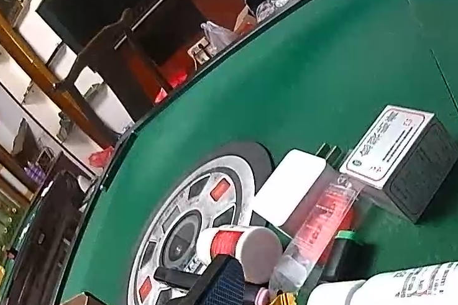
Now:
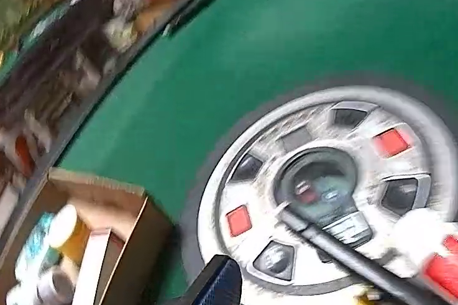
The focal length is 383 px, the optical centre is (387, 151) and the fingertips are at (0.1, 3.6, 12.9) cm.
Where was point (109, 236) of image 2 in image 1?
out of view
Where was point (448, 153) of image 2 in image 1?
[248, 179]
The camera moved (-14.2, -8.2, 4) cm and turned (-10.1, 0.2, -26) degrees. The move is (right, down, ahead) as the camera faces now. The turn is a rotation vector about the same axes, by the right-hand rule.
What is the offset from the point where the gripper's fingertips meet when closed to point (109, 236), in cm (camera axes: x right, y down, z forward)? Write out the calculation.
In image 1: out of view, so can't triangulate
Estimated depth: about 22.7 cm
Right of the camera: about -20.9 cm
Down from the camera: about 6.5 cm
From the fingertips = (right, down, depth) - fingertips = (-20.9, 6.5, 22.7) - (0.1, 3.6, 12.9) = (-21.0, 2.9, 9.8) cm
Between the fingers? no
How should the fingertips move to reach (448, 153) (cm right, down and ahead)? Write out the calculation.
In image 1: (248, 179)
Lens distortion: small
With the camera's turn undone = (248, 179) rotated by (10.1, -0.2, 26) degrees = (261, 48)
Parallax in x = 261 - 448 = -187 px
Pixels from centre = 261 - 387 = -126 px
Depth = (focal length * move right - pixels from centre * move ahead) / parallax = (383 * (-14.2) - (-126) * 4) / (-187) = (-5438.6 - (-504)) / (-187) = -4934.6 / (-187) = 26.4 cm
Right of the camera = (x - centre x) * depth / focal length = (448 - 387) * 26.4 / 383 = 4.2 cm
Down from the camera = (y - centre y) * depth / focal length = (153 - 151) * 26.4 / 383 = 0.1 cm
From the fingertips = (right, down, depth) - fingertips = (4.2, 0.1, 26.4) - (0.1, 3.6, 12.9) = (4.1, -3.5, 13.5) cm
Between the fingers? no
